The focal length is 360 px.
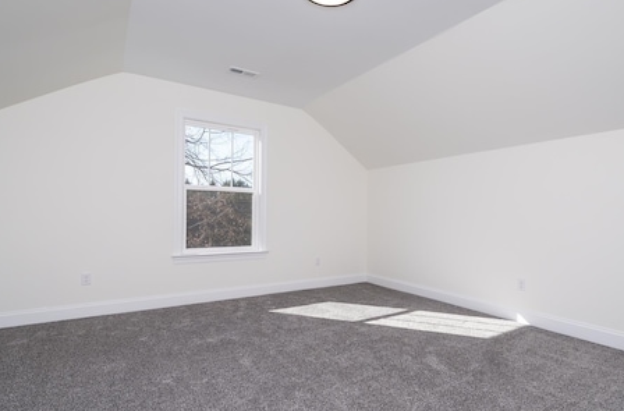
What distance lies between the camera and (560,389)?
1.99 meters

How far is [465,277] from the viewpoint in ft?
12.7

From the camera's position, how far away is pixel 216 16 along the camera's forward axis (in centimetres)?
276

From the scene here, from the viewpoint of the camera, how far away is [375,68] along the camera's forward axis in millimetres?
3538

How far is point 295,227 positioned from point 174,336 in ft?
7.06

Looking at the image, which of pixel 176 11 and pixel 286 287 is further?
pixel 286 287

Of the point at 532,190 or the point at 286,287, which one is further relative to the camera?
the point at 286,287

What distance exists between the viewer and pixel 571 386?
6.60 feet

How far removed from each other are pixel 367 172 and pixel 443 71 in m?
2.49

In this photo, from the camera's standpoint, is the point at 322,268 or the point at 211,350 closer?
the point at 211,350

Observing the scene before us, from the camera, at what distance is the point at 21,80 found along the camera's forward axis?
306 centimetres

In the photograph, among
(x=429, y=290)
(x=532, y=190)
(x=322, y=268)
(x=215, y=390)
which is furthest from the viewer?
(x=322, y=268)

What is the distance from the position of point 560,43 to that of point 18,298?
482cm

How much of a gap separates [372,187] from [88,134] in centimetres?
349

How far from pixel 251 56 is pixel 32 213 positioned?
2427mm

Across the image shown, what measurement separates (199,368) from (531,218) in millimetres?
3063

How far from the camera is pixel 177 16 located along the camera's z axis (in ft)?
9.14

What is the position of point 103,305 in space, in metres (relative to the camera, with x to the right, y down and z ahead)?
(-2.00, 0.98, 3.76)

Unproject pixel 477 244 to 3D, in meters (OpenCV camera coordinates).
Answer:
(1.80, 0.42, 3.76)

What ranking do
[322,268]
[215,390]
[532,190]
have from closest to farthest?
[215,390] → [532,190] → [322,268]

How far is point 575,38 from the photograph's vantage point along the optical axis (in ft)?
7.37

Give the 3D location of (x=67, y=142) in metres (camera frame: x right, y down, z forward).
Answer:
(-2.26, -0.59, 3.69)

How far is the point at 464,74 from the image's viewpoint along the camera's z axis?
3014mm
